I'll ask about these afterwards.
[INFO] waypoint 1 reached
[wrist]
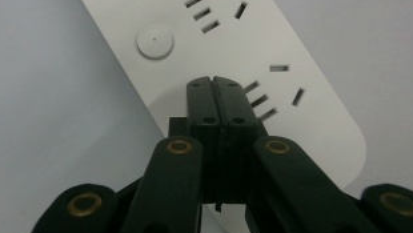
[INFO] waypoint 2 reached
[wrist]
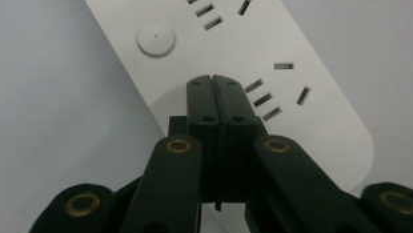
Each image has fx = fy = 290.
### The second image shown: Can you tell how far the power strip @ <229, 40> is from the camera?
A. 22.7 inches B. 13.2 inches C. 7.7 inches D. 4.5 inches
D. 4.5 inches

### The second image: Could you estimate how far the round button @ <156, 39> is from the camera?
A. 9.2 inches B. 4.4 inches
B. 4.4 inches

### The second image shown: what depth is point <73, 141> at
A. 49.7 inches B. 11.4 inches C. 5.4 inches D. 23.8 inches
C. 5.4 inches

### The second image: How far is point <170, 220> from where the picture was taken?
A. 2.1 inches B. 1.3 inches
A. 2.1 inches

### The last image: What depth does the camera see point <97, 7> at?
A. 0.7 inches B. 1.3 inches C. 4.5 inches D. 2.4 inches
C. 4.5 inches

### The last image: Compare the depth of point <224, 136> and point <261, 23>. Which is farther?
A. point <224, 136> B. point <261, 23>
B. point <261, 23>

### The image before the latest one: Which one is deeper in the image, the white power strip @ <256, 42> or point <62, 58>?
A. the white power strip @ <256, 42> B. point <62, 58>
B. point <62, 58>

